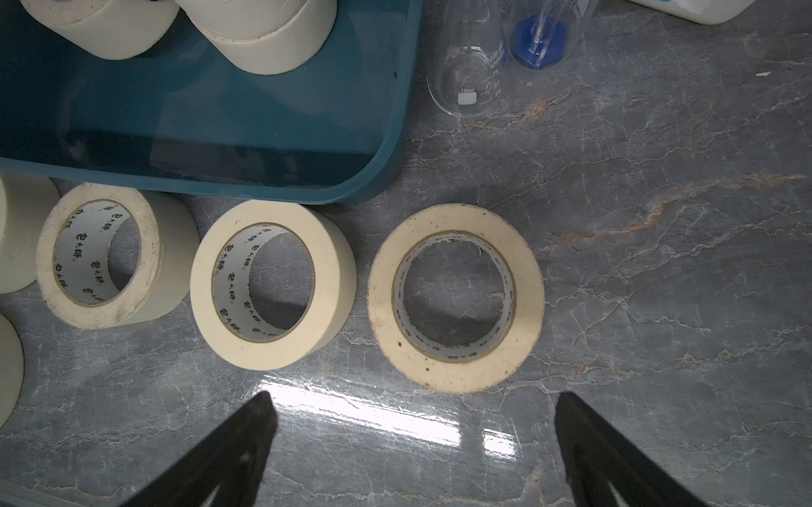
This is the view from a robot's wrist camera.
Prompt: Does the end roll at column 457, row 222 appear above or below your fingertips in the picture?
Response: Above.

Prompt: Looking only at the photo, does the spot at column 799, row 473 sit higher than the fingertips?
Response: No.

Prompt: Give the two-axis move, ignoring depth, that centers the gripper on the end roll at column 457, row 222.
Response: 2.9 centimeters right / 1.6 centimeters up.

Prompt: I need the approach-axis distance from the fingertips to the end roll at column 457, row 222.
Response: 11.5 centimeters.

